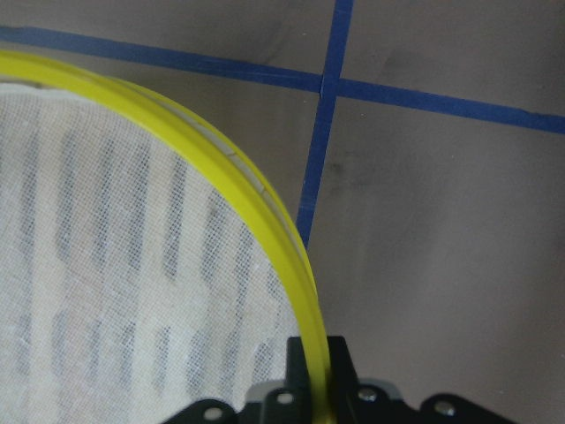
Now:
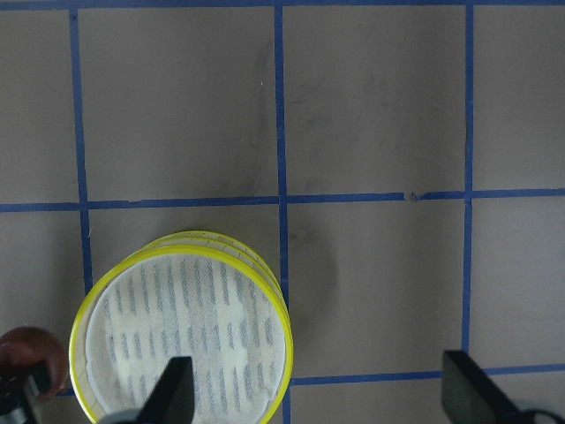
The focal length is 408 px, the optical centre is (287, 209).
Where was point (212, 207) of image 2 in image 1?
[177, 73]
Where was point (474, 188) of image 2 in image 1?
out of view
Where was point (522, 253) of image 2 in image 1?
out of view
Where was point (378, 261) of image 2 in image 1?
[489, 248]
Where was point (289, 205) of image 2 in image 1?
[340, 100]
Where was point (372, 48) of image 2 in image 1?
out of view
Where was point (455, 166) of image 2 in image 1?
out of view
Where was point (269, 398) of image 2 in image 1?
out of view
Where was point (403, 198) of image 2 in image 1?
out of view
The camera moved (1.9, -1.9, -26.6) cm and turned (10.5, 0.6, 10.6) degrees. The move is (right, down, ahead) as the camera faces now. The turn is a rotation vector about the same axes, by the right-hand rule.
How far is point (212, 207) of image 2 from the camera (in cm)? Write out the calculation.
Same point in image 1: (177, 73)
Lens distortion: small
Without the rotation = (177, 73) rotated by (-10.5, -0.6, -10.6) degrees = (161, 173)
Parallax in x = 161 - 212 = -51 px
Pixels from centre = 161 - 287 = -126 px
Depth = (focal length × move right - pixels from centre × move ahead) / parallax = (408 × 1.9 - (-126) × (-26.6)) / (-51) = (775.2 - 3351.6) / (-51) = -2576.4 / (-51) = 50.5 cm
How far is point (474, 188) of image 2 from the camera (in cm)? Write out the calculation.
Same point in image 1: out of view, so can't triangulate
Depth ≈ 52.2 cm
